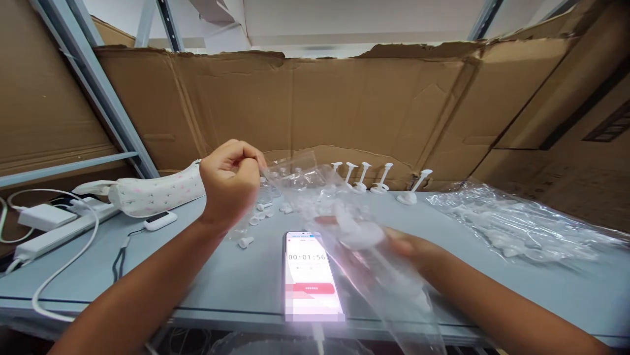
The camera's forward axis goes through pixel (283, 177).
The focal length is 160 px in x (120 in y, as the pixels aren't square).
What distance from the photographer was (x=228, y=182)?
13.6cm

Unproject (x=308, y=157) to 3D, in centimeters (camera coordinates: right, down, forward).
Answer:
(8.2, -8.8, 51.7)

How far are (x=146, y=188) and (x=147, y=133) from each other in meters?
0.27

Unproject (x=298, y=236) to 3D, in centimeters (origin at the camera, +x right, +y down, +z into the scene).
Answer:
(3.1, 15.6, 31.2)

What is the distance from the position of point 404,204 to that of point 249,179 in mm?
512

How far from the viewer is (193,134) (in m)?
0.48

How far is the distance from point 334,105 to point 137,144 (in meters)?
0.59

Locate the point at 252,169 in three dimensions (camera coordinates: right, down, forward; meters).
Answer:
(-0.030, -0.011, 0.149)

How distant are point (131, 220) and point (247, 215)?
0.908 ft

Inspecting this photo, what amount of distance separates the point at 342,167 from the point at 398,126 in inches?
8.24

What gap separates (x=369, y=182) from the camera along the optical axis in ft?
1.73

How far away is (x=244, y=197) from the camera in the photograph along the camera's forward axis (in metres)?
0.14

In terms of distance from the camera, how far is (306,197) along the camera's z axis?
44.4 centimetres

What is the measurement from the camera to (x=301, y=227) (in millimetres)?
347

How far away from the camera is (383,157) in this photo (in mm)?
492

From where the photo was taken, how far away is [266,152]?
0.50m

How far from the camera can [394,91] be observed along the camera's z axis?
40.0 cm

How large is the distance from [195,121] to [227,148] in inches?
16.41

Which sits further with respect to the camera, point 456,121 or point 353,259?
point 456,121
